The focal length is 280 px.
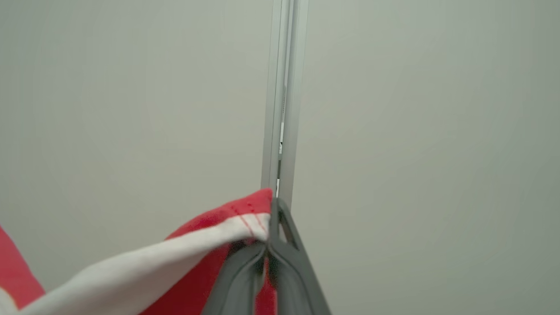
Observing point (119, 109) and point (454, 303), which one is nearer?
point (454, 303)

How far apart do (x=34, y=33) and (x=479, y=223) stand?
45.61 inches

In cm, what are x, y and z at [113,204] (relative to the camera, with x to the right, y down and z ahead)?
(-42.7, 11.9, 68.4)

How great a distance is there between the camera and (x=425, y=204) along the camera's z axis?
1.930 feet

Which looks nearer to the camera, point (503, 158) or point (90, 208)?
point (503, 158)

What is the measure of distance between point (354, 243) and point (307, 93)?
34.4cm

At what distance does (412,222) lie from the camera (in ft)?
1.941

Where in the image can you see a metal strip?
(287, 69)

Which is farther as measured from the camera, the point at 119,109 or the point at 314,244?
the point at 119,109

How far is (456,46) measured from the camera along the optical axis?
1.910 feet

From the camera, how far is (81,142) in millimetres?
698

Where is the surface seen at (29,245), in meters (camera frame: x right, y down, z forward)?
(-0.701, 0.243, 0.714)

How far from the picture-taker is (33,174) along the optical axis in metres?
0.717

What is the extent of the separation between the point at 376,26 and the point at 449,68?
0.167m

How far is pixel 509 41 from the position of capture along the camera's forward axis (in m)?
0.565

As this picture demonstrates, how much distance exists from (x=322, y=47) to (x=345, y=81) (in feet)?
0.288

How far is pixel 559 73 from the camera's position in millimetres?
548

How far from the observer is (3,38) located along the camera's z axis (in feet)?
2.399
